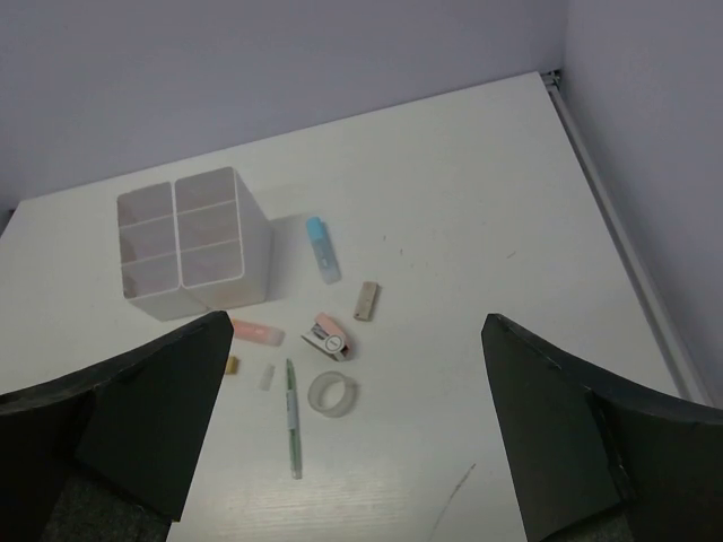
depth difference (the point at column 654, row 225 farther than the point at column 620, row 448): 452 millimeters
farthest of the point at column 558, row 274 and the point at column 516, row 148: The point at column 516, row 148
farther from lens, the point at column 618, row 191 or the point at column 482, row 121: The point at column 482, row 121
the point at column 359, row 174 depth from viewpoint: 724 millimeters
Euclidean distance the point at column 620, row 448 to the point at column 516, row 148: 662 millimeters
